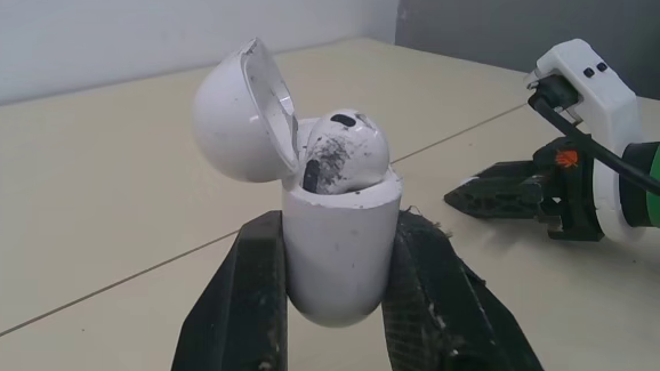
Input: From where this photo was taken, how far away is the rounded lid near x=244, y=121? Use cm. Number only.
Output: 6.8
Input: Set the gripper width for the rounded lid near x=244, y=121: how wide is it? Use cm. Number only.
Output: 1.8
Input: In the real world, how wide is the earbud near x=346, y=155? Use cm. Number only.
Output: 1.4
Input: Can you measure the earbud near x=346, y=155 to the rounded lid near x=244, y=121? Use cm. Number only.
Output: 1.7
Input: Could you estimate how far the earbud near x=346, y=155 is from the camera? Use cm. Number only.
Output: 7.1
